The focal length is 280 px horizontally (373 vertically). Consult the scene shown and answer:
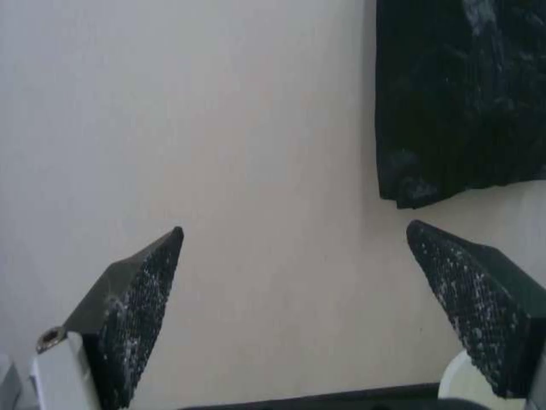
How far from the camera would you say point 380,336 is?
62.2 centimetres

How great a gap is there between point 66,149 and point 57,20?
0.167m

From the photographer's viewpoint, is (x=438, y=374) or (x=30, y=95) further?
(x=438, y=374)

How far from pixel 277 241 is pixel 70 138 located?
0.417 m

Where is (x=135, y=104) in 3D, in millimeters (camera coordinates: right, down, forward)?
(-246, -137, 487)

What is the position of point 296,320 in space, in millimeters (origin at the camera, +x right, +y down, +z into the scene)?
(49, 189, 619)

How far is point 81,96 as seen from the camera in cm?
48.4

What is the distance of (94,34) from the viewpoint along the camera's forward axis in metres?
0.452

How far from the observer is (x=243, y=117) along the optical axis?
488mm

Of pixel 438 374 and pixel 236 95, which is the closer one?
pixel 236 95

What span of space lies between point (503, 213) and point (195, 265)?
24.00 inches

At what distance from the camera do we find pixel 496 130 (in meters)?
0.428

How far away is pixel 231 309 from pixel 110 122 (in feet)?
1.219

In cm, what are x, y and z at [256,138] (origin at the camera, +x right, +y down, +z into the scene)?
(-3.2, -9.3, 49.9)

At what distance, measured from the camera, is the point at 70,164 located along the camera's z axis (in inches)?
20.65

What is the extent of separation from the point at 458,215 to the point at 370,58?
286mm

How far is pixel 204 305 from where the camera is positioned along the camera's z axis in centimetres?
61.8

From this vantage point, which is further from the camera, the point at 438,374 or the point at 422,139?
the point at 438,374

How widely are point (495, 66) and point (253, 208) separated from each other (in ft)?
1.366

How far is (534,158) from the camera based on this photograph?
44.5cm

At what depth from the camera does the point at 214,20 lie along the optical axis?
1.448 feet
